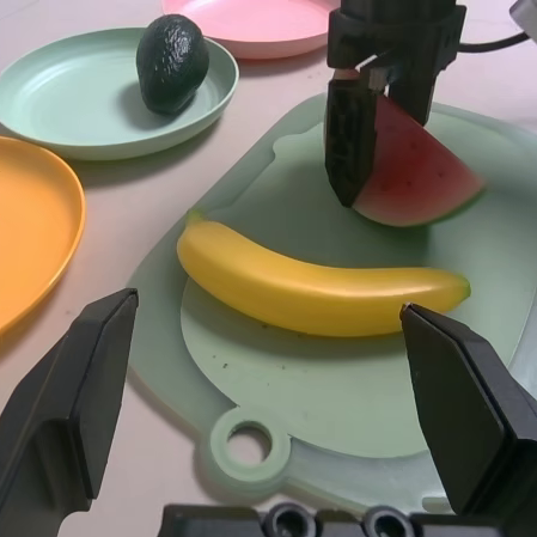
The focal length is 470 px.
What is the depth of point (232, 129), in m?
0.361
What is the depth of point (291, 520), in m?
0.061
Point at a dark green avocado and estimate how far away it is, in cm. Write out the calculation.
Position in the image: (172, 61)
Opposite edges: (138, 49), (202, 81)
Span in the image = √((202 - 138)² + (81 - 49)²) = 72 px
True span ≈ 5.3 cm
Depth = focal length × true span / span in the image = 470 × 5.3 / 72 = 34.6 cm
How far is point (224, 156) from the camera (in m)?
0.338
